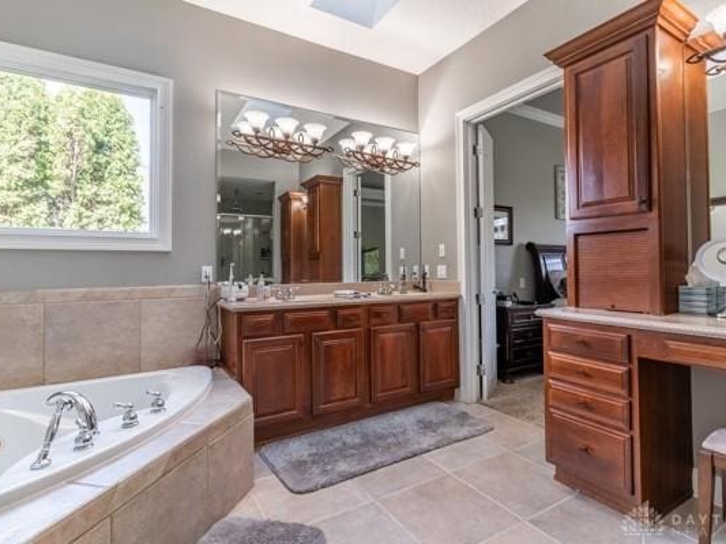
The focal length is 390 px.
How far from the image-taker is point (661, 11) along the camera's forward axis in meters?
1.74

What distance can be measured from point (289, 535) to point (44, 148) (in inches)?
104

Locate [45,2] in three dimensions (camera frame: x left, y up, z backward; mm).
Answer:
(1912, 1632, -2414)

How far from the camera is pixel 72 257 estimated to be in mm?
2464

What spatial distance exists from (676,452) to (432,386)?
1648 mm

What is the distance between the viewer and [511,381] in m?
3.84

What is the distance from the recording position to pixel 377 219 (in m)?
3.66

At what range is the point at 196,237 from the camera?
2813 millimetres

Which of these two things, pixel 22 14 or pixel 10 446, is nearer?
pixel 10 446

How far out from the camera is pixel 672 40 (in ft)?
6.05

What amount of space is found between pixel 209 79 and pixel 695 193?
10.3 feet

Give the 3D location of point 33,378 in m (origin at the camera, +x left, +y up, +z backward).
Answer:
(1.92, -0.62, -2.33)

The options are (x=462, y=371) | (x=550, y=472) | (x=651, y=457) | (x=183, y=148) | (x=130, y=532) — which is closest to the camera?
(x=130, y=532)

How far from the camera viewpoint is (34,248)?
7.74 feet

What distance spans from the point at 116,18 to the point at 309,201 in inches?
68.1

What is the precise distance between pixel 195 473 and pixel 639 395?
1.92 meters

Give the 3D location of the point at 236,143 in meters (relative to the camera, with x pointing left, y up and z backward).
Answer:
(0.95, 0.97, -2.98)

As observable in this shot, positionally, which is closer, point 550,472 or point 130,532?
point 130,532

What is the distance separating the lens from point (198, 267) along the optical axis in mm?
2808

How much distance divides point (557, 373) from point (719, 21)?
5.75 ft

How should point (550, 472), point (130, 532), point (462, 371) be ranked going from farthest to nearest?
point (462, 371) → point (550, 472) → point (130, 532)

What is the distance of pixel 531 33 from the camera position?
272cm

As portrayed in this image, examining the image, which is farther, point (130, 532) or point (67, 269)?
point (67, 269)
